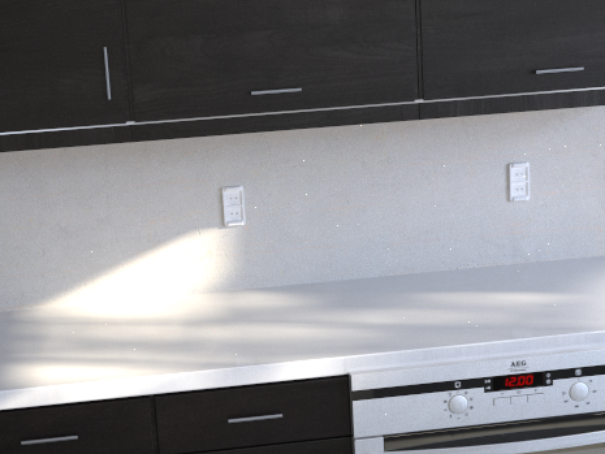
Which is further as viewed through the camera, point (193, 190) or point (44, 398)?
point (193, 190)

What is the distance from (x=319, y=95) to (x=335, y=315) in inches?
22.2

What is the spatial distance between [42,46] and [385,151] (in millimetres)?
1029

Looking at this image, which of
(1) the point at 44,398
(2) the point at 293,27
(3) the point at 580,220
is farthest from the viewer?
(3) the point at 580,220

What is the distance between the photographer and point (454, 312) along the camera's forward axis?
9.61ft

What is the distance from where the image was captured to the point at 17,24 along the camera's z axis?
8.83 feet

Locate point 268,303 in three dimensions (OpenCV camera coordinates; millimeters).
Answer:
(-91, 206, 3099)

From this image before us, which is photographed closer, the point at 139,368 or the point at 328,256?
the point at 139,368

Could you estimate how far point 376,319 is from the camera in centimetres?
291

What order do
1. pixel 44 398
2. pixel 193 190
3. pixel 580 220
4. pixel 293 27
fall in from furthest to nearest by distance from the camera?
pixel 580 220 → pixel 193 190 → pixel 293 27 → pixel 44 398

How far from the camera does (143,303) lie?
3162 mm

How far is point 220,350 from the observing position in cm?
272

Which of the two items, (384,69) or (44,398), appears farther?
(384,69)

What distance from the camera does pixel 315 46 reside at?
282 cm

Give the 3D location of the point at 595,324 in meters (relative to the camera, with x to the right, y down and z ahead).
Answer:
(0.69, 0.23, 2.78)

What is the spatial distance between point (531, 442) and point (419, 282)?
0.67 meters

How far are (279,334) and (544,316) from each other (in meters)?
0.65

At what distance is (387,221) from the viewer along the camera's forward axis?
10.8 feet

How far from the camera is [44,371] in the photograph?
2631 mm

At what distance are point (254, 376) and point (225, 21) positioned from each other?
2.80 feet

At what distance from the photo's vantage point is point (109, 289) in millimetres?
3195

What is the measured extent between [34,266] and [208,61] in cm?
80

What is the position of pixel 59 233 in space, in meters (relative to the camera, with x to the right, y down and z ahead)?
(-0.67, 0.02, 3.14)
